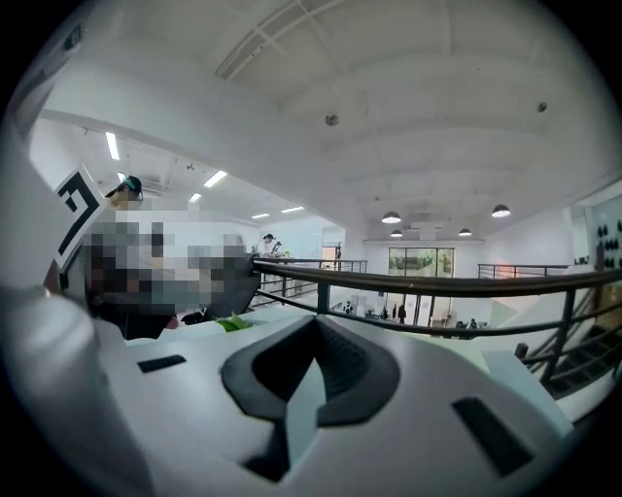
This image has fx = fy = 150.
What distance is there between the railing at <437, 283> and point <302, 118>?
332 cm.
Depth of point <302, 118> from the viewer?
235 cm.
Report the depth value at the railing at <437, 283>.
49 cm.
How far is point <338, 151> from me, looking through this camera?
330 cm.
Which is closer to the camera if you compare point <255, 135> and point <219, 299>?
Point <219, 299>.
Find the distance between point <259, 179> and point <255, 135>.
72 cm.
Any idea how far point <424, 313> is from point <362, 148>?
836 cm.
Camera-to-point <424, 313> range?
641 cm.
